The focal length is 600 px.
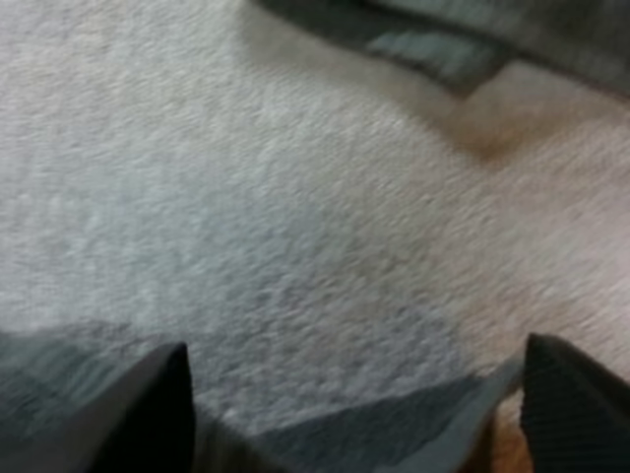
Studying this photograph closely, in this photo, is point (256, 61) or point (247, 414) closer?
point (247, 414)

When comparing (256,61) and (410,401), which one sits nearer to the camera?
(410,401)

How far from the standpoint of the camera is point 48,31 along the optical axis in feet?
0.836

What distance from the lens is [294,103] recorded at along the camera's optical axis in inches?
9.29

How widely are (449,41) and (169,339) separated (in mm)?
150

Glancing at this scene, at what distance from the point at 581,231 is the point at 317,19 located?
0.128m

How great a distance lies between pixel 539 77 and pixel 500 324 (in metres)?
0.098

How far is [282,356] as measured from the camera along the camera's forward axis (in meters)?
0.202

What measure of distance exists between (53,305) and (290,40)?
5.31 inches

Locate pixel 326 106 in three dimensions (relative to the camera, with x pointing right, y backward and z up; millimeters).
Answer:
(2, -235, 54)

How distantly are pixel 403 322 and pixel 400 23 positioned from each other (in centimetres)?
11.4

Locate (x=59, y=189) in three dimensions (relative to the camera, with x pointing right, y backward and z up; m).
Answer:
(-0.100, -0.229, 0.021)

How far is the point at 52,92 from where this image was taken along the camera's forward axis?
244 millimetres

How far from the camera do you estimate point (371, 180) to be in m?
0.223

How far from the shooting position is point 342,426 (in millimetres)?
193

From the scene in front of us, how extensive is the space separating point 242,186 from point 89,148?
0.063 metres

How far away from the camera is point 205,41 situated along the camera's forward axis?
0.814 ft

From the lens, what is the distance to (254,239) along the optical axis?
21.8 centimetres

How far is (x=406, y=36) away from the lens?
233 mm

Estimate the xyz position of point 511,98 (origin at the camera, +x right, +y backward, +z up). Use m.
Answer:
(0.072, -0.230, 0.056)
